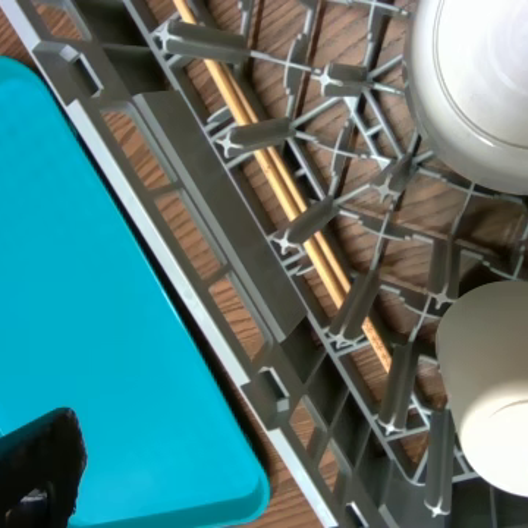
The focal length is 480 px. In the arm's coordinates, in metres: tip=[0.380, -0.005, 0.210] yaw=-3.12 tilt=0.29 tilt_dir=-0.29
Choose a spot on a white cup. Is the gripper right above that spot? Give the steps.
White cup: at (518, 368)
Going straight down, the gripper lands at: (406, 208)
Error right in the picture ~ 0.056 m
Error up in the picture ~ -0.037 m
Picture right, in the arm's axes = (cos(yaw), sin(yaw)) = (cos(-3.12), sin(-3.12)) = (-1.000, -0.022)
Picture up, in the arm's axes = (-sin(yaw), cos(yaw)) = (0.022, -1.000)
Move = error right * picture right + error up * picture up = 0.056 * (-1.000, -0.022) + (-0.037) * (0.022, -1.000) = (-0.057, 0.036) m
New position = tip + move = (0.380, -0.005) + (-0.057, 0.036) = (0.323, 0.031) m
Distance to move = sqrt((-0.057)**2 + 0.036**2) = 0.067 m
Lined up (within 0.02 m)? 0.067 >= 0.02, so no
